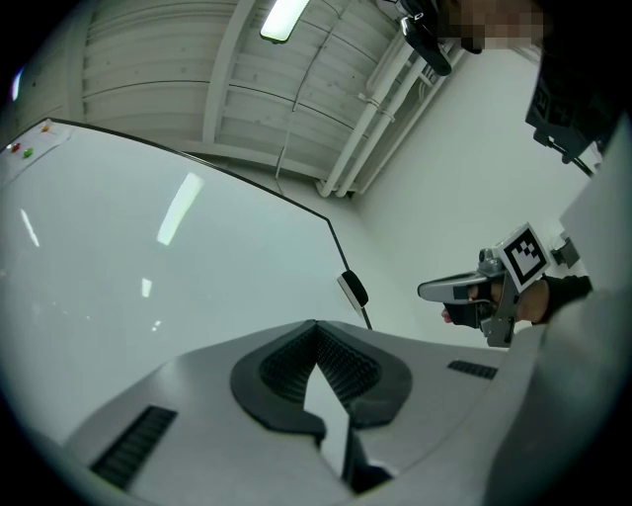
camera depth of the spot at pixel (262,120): 1.04 meters
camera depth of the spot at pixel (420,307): 0.99 meters
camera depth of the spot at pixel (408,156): 1.12 meters
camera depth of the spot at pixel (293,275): 0.33 meters
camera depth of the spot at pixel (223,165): 1.14 meters
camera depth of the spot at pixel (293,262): 0.36 meters
